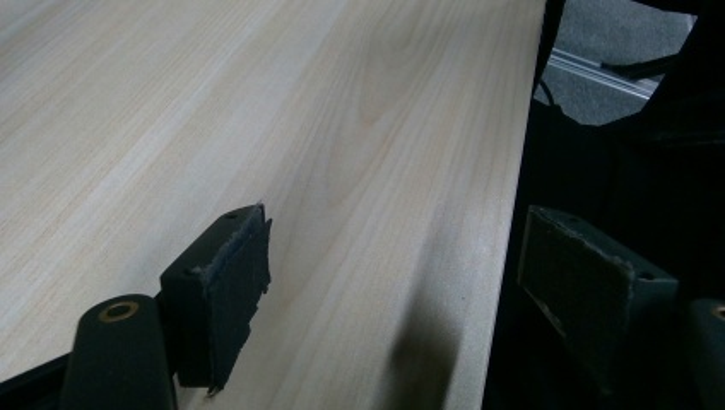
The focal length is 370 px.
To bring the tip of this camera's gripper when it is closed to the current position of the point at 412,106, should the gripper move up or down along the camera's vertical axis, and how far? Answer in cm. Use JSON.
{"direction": "up", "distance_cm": 5.2}

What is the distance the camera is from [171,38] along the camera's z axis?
17.1 centimetres

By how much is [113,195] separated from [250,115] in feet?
0.19

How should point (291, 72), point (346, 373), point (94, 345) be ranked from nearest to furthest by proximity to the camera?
point (94, 345) → point (346, 373) → point (291, 72)

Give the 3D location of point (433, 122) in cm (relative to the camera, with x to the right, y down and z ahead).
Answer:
(3.2, -3.7, 16.7)

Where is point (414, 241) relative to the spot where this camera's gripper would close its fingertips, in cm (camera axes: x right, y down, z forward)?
(1.0, 0.6, 2.5)

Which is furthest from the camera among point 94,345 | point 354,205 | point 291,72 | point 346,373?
point 291,72

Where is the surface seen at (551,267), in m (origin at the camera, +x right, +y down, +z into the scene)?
(0.044, 0.015, 0.087)

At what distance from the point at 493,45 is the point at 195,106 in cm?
15.2

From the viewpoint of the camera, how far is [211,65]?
0.17 metres

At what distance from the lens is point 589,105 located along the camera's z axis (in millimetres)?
1109

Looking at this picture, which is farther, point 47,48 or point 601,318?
point 47,48

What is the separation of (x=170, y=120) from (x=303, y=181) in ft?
0.20

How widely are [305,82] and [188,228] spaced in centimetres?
8.2

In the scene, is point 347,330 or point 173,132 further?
point 173,132

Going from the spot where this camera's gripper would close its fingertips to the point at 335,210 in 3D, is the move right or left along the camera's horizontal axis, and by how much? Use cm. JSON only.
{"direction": "left", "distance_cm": 2.0}

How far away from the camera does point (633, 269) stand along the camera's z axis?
0.217 ft

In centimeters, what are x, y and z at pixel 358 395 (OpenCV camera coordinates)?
(-0.1, 5.8, 11.3)

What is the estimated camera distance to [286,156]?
14.8cm

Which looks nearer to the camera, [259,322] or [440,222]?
[259,322]

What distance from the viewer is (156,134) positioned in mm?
146

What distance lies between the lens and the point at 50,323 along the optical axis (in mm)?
111

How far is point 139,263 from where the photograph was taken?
0.12 m

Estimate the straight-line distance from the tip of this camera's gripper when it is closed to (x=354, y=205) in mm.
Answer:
32

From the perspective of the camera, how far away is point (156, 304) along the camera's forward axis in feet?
0.22

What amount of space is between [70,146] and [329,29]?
124 millimetres
